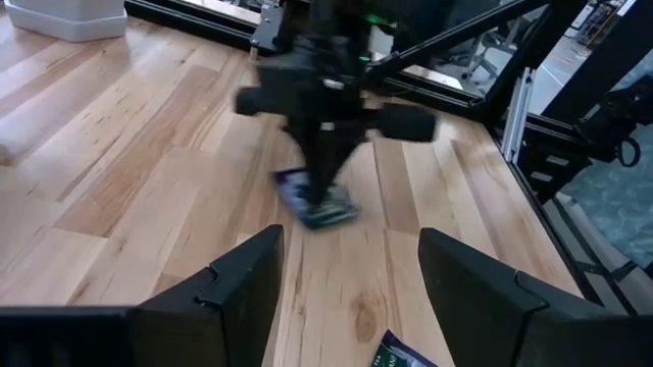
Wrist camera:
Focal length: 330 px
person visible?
No.
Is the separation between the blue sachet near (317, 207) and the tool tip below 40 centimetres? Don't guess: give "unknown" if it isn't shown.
Yes.
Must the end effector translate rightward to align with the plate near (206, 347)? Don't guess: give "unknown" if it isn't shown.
unknown
